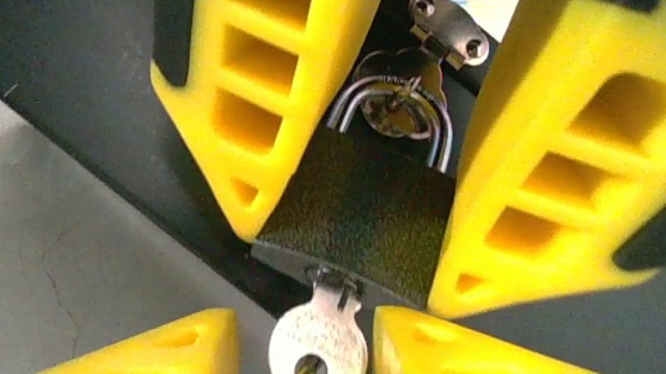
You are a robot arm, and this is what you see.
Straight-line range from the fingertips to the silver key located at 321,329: 0.3 centimeters.
